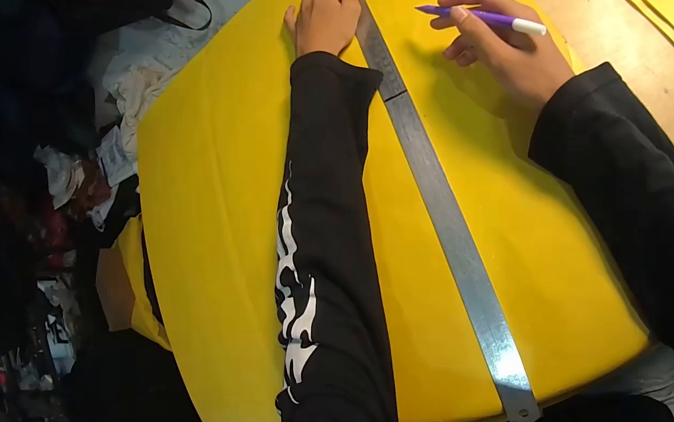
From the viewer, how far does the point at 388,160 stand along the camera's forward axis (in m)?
0.30

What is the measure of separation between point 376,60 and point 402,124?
0.255 ft

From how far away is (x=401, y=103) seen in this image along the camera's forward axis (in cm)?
29.3

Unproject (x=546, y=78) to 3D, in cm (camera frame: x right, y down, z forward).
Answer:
(13.7, -8.8, 17.6)

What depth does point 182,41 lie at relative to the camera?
1.14 metres

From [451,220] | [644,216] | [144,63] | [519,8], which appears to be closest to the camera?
[644,216]

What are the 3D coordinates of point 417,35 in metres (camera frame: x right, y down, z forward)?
(0.074, -0.171, 0.286)

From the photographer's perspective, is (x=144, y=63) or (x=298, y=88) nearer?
(x=298, y=88)

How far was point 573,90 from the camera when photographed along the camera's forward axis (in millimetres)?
167

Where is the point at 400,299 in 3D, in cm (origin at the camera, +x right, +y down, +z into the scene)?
(5.4, 7.9, 28.4)

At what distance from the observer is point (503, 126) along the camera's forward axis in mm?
243

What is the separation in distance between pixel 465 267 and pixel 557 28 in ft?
0.76

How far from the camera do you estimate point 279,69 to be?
1.298 feet

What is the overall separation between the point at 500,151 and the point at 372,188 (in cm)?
12.0

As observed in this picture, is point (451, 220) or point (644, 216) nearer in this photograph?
point (644, 216)

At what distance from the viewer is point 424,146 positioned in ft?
0.92

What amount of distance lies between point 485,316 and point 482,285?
2.8 centimetres

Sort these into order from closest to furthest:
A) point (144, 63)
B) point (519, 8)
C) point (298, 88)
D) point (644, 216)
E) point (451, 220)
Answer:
point (644, 216) < point (519, 8) < point (451, 220) < point (298, 88) < point (144, 63)

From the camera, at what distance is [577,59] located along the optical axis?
20.6 centimetres

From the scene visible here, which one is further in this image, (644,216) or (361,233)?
(361,233)

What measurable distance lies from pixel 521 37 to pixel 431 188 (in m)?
0.14

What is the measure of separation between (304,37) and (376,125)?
12.2 cm

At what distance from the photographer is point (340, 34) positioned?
1.007 feet
